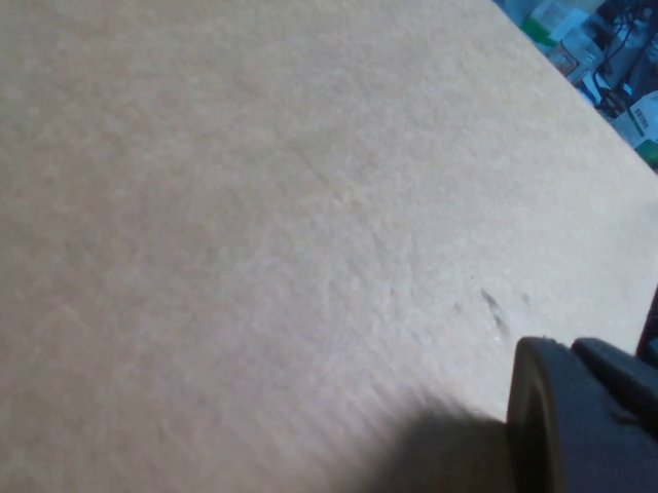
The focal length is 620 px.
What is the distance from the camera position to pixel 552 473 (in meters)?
0.074

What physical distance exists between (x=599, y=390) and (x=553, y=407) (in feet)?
0.034

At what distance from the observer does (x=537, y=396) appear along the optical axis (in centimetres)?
10.0

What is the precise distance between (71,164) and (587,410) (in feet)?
0.298

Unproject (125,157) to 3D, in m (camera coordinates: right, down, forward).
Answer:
(-0.036, -0.018, 0.115)

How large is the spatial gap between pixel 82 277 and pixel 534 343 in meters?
0.077

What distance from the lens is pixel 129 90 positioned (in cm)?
12.4

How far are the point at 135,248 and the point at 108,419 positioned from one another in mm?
30

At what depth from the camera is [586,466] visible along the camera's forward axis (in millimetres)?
73

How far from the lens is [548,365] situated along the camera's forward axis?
10.0 centimetres

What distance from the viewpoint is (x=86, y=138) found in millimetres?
113

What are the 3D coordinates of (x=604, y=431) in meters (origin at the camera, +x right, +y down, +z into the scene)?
(0.037, 0.023, 0.082)

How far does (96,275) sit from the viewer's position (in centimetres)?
10.1

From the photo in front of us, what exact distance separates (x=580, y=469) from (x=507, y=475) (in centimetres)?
5.6

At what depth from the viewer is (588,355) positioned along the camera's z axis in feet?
0.343

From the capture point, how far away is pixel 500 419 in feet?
0.432

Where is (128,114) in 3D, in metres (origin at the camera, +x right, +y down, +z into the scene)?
(-0.037, -0.027, 0.121)
